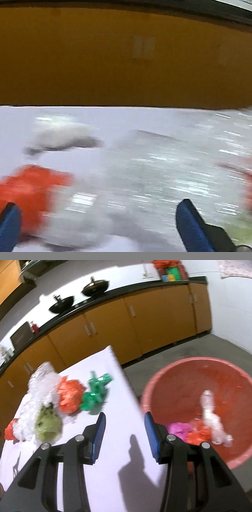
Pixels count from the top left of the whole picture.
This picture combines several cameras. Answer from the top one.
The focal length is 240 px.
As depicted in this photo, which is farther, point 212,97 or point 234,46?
point 212,97

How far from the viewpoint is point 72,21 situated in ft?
3.069

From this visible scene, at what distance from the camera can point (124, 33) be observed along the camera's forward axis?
997 mm

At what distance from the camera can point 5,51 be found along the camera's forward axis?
0.931 m

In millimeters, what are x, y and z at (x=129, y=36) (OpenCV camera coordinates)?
(20, -386, 1008)

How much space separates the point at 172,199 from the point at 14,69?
0.987m

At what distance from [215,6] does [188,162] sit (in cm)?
168.0

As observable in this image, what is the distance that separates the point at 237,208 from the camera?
0.596 feet

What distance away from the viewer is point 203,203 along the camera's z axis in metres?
0.190

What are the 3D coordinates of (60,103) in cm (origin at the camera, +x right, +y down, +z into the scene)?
(-30.2, -10.5, 109.3)

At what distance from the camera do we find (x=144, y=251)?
0.215 metres

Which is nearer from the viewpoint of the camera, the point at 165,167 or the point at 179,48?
the point at 165,167

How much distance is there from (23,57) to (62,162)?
2.645 ft

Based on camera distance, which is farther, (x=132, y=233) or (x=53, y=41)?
(x=53, y=41)

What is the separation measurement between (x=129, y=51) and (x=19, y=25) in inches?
19.07

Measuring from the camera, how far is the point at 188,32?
1.039 meters

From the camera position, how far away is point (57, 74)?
1.030m
